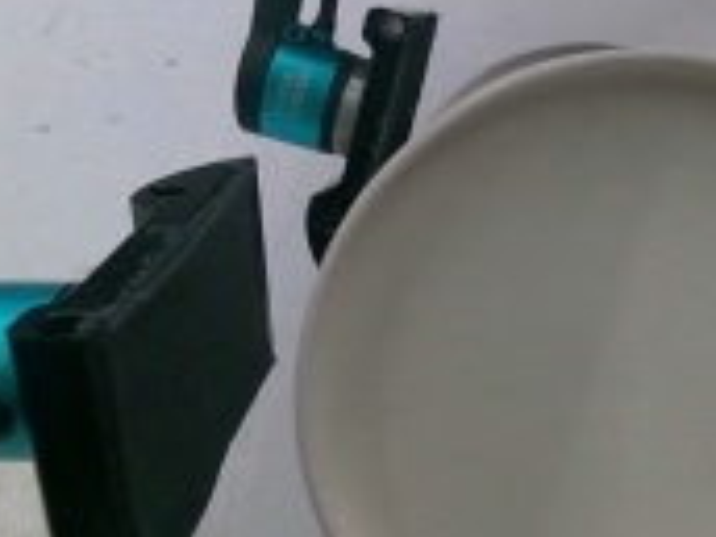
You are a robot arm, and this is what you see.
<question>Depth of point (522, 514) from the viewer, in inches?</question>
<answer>3.1in or so.</answer>
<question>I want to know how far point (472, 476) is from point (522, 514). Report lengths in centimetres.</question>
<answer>About 0.5cm.</answer>
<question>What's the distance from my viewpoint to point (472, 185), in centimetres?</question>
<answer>Roughly 7.8cm.</answer>
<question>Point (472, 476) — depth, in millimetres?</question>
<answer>79mm from the camera.</answer>
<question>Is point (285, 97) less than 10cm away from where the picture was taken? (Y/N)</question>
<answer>N</answer>
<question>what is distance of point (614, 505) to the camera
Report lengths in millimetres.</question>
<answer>Somewhere near 77mm.</answer>
